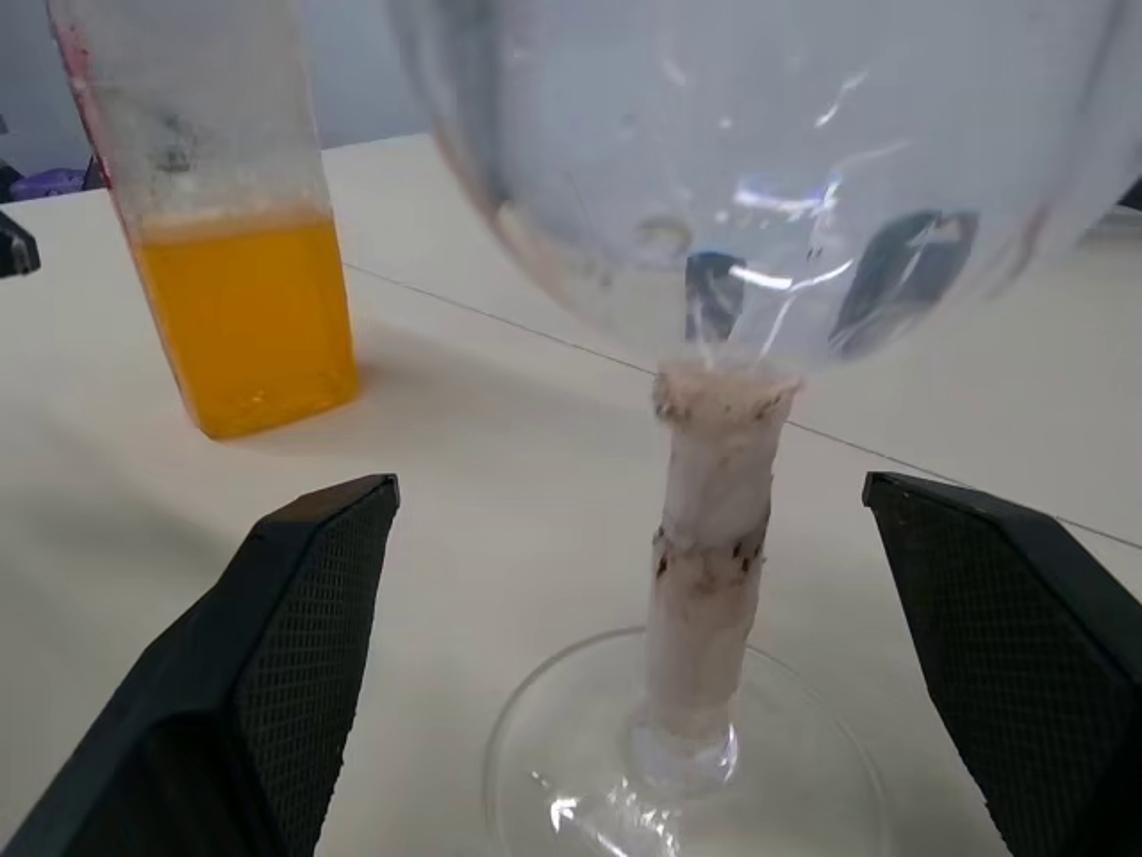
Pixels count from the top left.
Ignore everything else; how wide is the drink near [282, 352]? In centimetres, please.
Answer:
5.7 cm
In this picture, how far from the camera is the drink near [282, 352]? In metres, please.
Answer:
0.232 m
